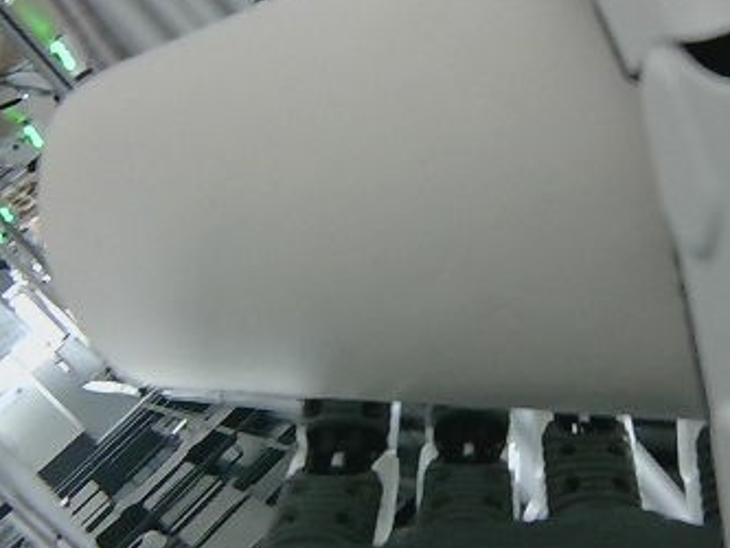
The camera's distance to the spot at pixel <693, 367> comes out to 0.107m.
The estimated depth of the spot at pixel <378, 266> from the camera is 0.116m.
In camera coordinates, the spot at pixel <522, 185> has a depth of 0.103m.
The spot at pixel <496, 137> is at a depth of 0.103m.
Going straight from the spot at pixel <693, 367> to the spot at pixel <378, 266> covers 0.037m.
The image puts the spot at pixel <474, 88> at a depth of 0.103m.
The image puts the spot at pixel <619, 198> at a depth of 0.099m.
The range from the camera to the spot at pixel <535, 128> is 0.100m.
